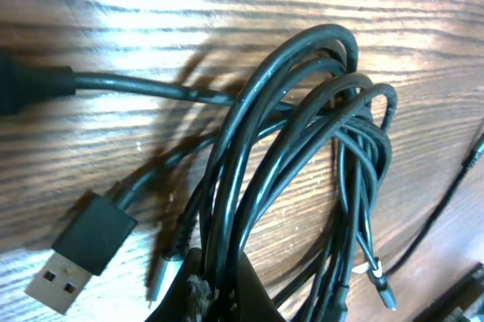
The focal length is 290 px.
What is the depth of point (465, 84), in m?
0.188
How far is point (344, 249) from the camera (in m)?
0.154
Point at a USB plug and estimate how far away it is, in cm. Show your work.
Pixel: (83, 246)
Opposite edges: (44, 304), (115, 205)
Size in pixels = sqrt((115 - 44)^2 + (304 - 205)^2) = 122 px
Real size ≈ 3.3 cm
Depth = focal length * real size / size in pixels = 290 * 3.3 / 122 = 7.8 cm
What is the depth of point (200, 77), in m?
0.089
